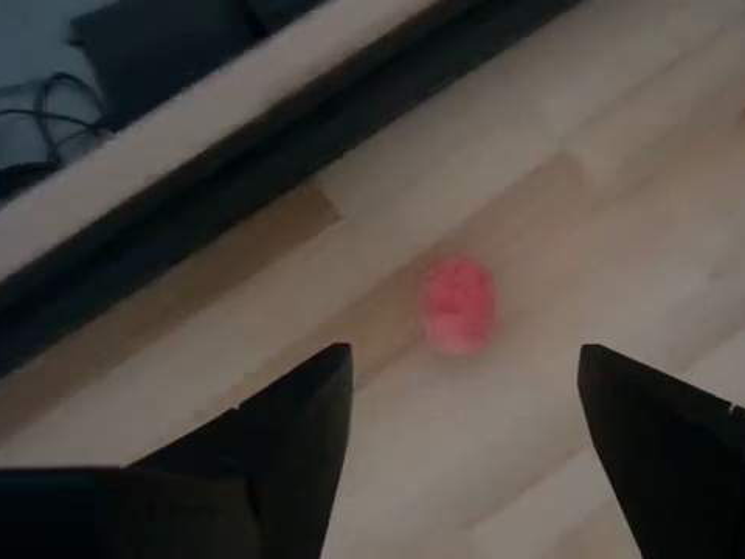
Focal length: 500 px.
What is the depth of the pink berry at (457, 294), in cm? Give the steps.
Physical span: about 2.9 cm
Edge pixels: (455, 259), (462, 353)
Span in pixels = sqrt((462 - 455)^2 + (353 - 259)^2) = 94 px
Depth = focal length * physical span / span in pixels = 500 * 2.9 / 94 = 15.4 cm
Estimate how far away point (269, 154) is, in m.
0.14
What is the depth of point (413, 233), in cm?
16.4
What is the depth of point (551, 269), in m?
0.17
